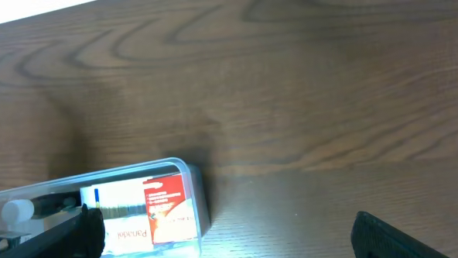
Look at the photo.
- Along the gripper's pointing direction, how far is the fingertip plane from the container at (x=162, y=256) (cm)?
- ~17.8 cm
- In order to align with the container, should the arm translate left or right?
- left
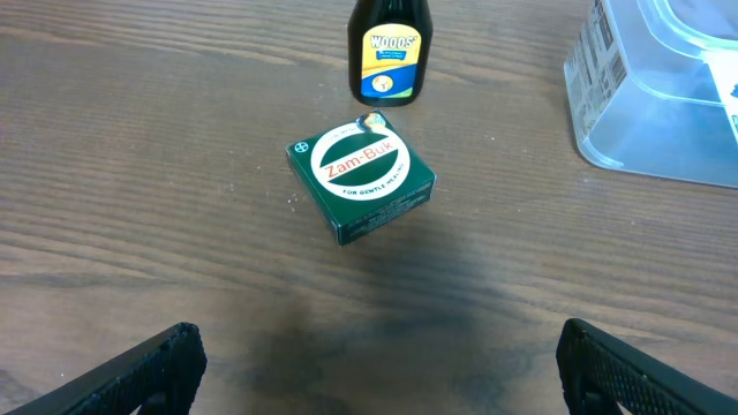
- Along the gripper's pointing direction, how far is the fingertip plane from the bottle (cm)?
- ~17.3 cm
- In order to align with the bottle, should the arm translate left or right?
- right
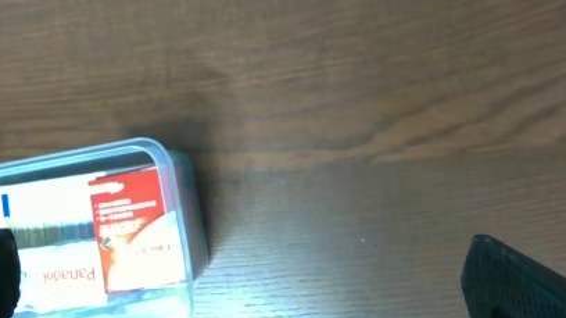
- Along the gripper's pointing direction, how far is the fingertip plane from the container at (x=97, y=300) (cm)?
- ~18.4 cm
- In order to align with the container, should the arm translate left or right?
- left
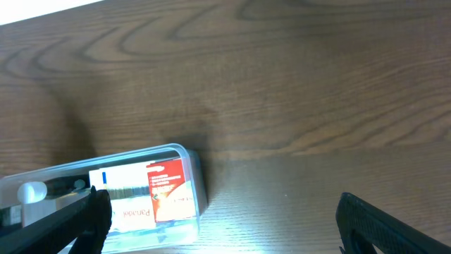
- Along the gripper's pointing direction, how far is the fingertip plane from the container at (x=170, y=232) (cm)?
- ~17.7 cm
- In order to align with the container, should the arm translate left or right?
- left
